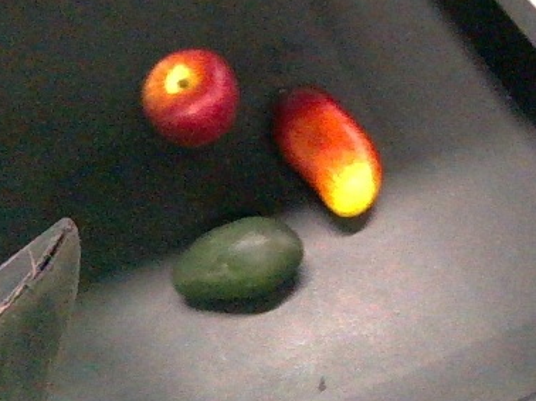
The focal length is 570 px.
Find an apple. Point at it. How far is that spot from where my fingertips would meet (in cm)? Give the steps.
Where the fingertips would meet: at (308, 243), depth: about 10.0 cm
Apple: at (189, 97), depth: about 44.9 cm
Ahead = object depth - fingertip depth = 44.9 - 10.0 = 34.9 cm
Right of the fingertips: about -6.7 cm
Down from the fingertips: about -3.8 cm
Distance = sqrt(ahead^2 + right^2 + down^2) = sqrt(34.9^2 + (-6.7)^2 + (-3.8)^2) = 35.7 cm
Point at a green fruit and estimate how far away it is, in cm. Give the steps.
Location: (238, 260)
Edge pixels: (176, 263), (302, 253)
Apparent span = sqrt((302 - 176)^2 + (263 - 253)^2) = 126 px
Actual span: about 8.9 cm
Depth = focal length * actual span / apparent span = 570 * 8.9 / 126 = 40.3 cm
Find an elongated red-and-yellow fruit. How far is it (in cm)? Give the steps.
Location: (328, 150)
Edge pixels: (299, 174), (356, 123)
Apparent span = sqrt((356 - 299)^2 + (174 - 123)^2) = 76 px
Actual span: about 6.1 cm
Depth = focal length * actual span / apparent span = 570 * 6.1 / 76 = 45.8 cm
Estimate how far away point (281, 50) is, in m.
0.565
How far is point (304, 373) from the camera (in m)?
0.378
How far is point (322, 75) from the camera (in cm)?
53.9
